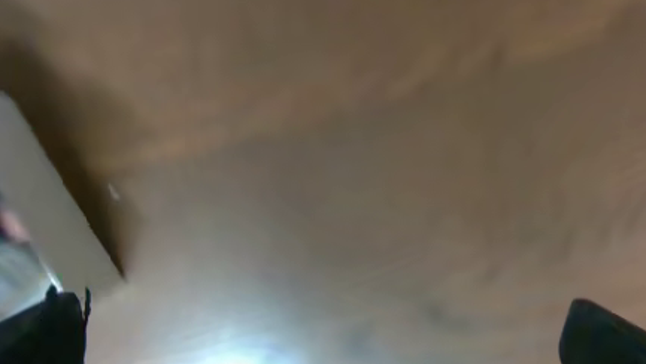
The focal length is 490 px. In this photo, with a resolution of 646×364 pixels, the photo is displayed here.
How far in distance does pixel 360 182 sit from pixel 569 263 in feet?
0.643

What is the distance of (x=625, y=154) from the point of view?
16.76 inches

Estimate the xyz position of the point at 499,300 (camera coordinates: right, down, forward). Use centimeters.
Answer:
(15.2, 10.2, 42.3)

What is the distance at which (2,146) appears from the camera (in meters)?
0.349

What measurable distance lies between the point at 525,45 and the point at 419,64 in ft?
0.317

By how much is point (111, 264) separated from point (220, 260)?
0.090 meters

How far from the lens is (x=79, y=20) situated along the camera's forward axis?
40.6 cm

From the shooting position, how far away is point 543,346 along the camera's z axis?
0.425 m

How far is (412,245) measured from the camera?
16.54 inches

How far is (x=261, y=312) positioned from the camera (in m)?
0.416

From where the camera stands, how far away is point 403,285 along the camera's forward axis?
0.420 meters

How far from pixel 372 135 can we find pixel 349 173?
3.9 centimetres

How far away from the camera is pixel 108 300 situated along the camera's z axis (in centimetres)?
41.1

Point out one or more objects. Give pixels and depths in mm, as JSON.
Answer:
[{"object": "container", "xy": [12, 175], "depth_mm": 340}]

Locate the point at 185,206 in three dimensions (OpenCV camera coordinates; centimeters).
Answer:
(-11.7, 2.1, 41.3)
